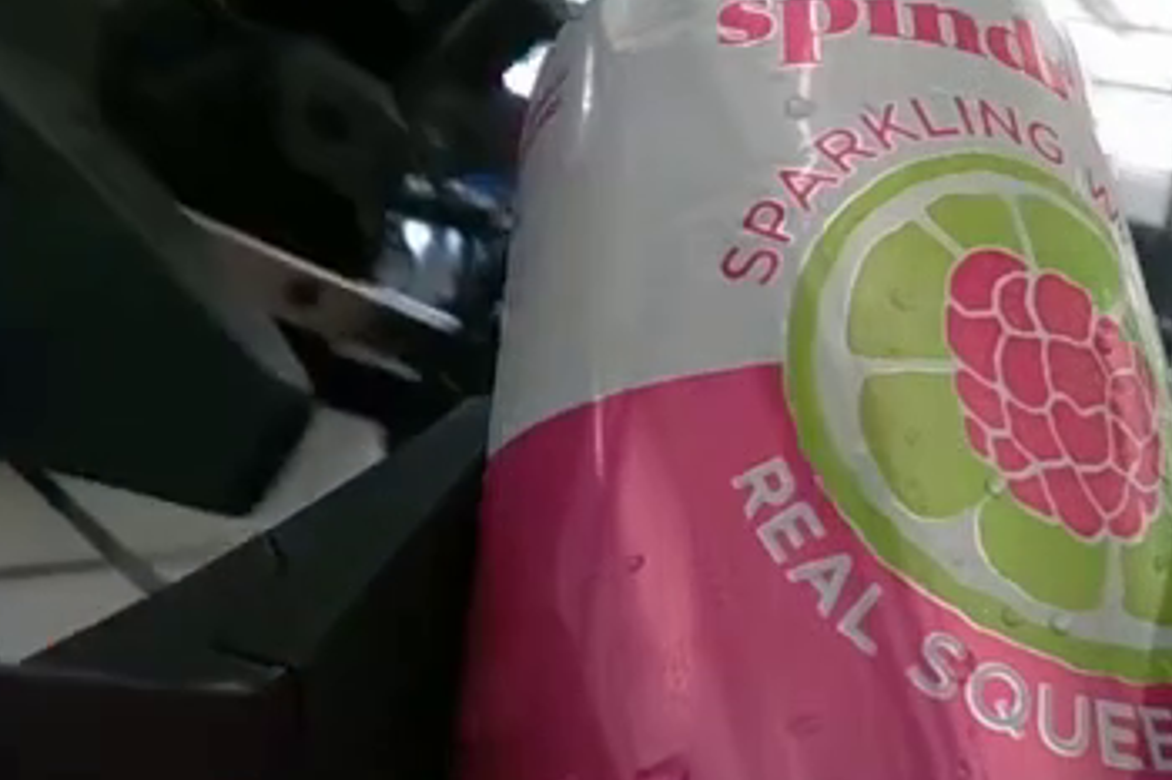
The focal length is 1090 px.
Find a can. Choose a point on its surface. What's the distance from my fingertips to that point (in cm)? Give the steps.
Where the fingertips would meet: at (840, 434), depth ≈ 10.9 cm
Can: at (852, 631), depth ≈ 7.0 cm
Forward = object depth - fingertip depth = 7.0 - 10.9 = -3.9 cm
Right of the fingertips ≈ -0.3 cm
Down from the fingertips ≈ 0.6 cm
Total distance = sqrt(forward^2 + right^2 + down^2) = sqrt((-3.9)^2 + (-0.3)^2 + 0.6^2) = 4.0 cm
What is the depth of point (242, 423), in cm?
10.0
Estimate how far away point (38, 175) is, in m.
0.110
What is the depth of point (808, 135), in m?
0.090
